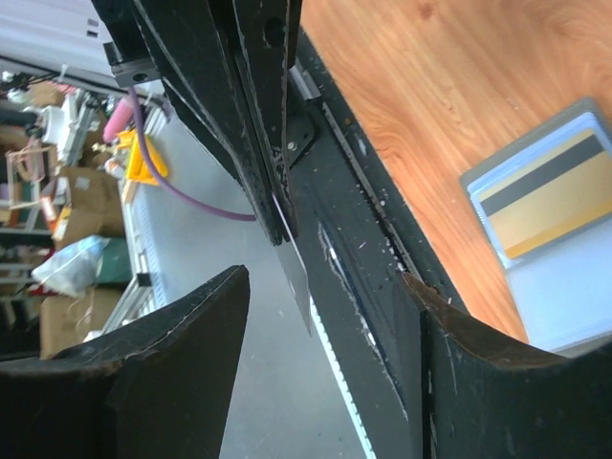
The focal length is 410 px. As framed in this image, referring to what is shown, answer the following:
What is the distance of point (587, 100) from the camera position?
0.25m

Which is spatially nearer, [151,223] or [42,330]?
[151,223]

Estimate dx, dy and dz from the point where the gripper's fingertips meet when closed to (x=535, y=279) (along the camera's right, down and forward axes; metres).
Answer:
(0.147, 0.016, 0.111)

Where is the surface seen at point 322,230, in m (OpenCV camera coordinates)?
(0.019, 0.001, 0.442)

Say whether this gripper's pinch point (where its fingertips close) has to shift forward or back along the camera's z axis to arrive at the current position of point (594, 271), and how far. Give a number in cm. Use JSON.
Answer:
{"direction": "forward", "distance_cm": 8.1}

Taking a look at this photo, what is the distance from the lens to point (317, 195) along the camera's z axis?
1.494 feet

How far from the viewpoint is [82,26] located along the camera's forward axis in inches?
14.80

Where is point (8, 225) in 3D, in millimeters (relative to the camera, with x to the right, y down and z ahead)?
(-2940, -44, 4250)

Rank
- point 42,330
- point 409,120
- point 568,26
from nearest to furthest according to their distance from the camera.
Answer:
1. point 568,26
2. point 409,120
3. point 42,330

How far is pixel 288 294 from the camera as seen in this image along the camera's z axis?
483mm

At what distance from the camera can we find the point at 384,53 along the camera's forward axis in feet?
1.30

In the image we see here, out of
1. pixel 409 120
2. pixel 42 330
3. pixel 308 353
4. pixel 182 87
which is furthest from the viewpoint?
pixel 42 330

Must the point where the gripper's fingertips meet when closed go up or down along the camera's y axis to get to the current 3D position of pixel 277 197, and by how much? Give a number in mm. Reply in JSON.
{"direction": "up", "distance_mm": 29}

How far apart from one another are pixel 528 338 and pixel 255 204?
20.3 centimetres

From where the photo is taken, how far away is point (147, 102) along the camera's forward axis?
0.83 metres

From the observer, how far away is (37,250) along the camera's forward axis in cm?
447.2

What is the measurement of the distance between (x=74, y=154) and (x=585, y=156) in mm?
1487

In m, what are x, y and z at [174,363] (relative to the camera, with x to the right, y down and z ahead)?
(-0.026, 0.027, 0.085)

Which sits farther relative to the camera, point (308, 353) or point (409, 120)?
point (308, 353)

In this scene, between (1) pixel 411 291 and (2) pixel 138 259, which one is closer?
(1) pixel 411 291

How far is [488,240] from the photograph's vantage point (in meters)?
0.30

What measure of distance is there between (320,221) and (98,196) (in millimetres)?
3132

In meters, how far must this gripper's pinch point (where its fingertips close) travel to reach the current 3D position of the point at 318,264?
0.29

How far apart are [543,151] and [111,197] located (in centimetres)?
336.8

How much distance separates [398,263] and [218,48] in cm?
27.8

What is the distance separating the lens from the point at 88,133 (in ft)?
4.36

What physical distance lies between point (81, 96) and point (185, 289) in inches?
35.37
